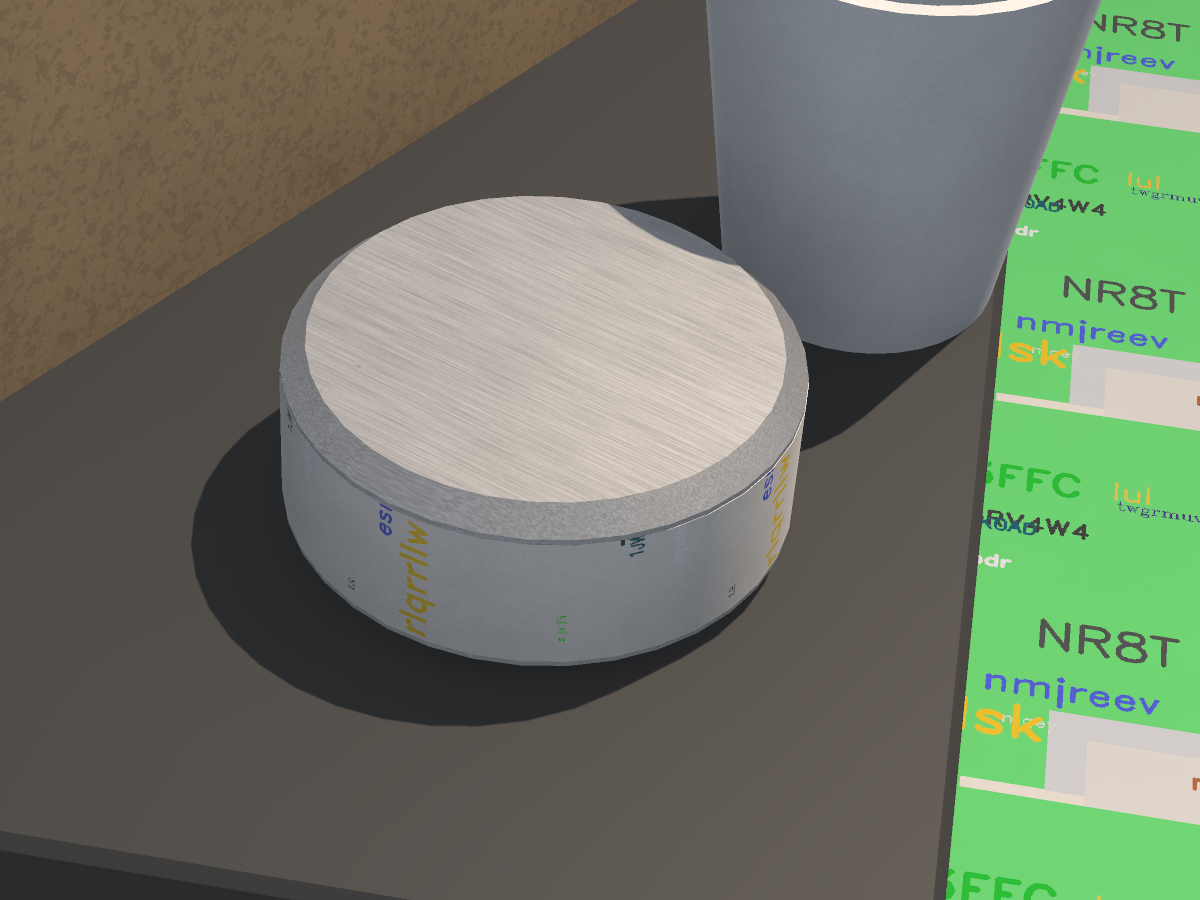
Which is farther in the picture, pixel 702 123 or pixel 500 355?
pixel 702 123

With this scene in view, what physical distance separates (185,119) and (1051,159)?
140.2 centimetres

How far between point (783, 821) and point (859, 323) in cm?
11.3

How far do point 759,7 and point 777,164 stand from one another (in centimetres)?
3.2

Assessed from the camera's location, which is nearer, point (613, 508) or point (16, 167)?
point (613, 508)

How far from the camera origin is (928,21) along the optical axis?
1.482 ft

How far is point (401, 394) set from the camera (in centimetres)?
44.1

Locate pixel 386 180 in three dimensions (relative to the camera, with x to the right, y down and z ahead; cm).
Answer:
(-4.1, -5.2, 54.2)

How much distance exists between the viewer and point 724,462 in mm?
434

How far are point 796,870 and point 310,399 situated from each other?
0.104 metres

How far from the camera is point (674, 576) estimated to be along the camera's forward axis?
43.7cm

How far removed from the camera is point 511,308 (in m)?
0.459

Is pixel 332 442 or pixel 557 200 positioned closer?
pixel 332 442

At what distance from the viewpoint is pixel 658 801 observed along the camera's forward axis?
42.8 centimetres

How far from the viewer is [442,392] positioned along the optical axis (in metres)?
0.442

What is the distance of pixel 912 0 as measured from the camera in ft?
1.713

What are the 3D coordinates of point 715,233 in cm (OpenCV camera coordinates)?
(2.2, -4.1, 53.5)
